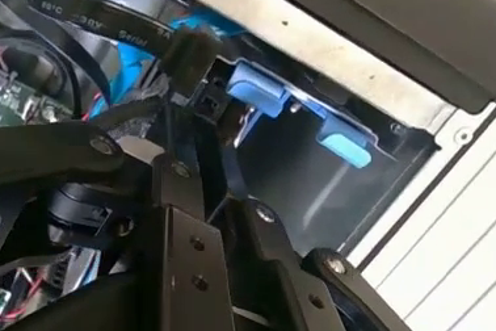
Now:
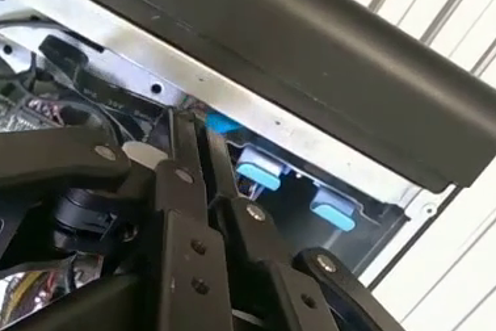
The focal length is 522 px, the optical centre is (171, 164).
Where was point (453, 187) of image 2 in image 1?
[494, 105]
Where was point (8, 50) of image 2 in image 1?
out of view
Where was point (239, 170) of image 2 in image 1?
[231, 92]
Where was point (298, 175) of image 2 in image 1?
[301, 104]
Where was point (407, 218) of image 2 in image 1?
[437, 147]
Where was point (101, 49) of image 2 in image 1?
out of view
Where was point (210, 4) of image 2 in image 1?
out of view
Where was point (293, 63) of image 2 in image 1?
out of view
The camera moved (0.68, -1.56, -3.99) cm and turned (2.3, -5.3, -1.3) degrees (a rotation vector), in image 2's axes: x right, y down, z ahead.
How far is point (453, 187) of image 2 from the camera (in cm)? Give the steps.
Same point in image 1: (494, 105)
Lens distortion: small
Without the rotation = (494, 105) rotated by (-2.3, 5.3, 1.3) degrees = (565, 131)
Shift in x = 565 − 453 = 112 px
Pixels from centre = 565 − 171 = 394 px
Depth = (focal length × move right − pixels from centre × move ahead) ÷ shift = (522 × 0.68 − 394 × (-3.99)) ÷ 112 = (354.96 − (-1572.06)) ÷ 112 = 1927.02 ÷ 112 = 17.2 cm
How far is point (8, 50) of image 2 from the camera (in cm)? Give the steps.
Same point in image 1: out of view, so can't triangulate
Estimated depth ≈ 33.0 cm
